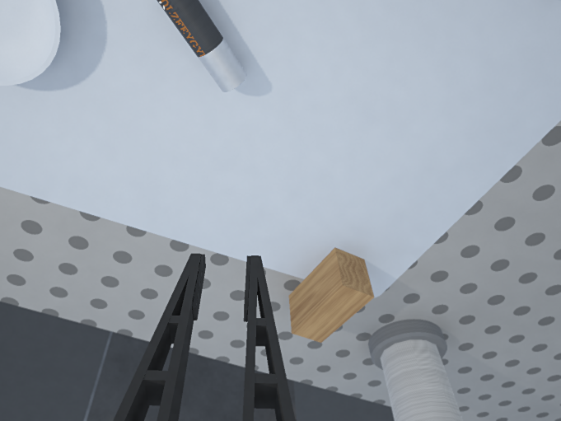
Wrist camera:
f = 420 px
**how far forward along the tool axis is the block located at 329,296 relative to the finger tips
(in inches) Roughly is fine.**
about 6 in

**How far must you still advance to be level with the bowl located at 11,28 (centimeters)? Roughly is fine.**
about 18 cm

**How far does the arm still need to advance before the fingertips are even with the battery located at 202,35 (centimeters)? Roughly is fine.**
about 17 cm

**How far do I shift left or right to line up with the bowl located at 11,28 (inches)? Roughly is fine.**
left 6 in

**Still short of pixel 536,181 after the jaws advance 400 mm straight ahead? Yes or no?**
no

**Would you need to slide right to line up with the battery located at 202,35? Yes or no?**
no

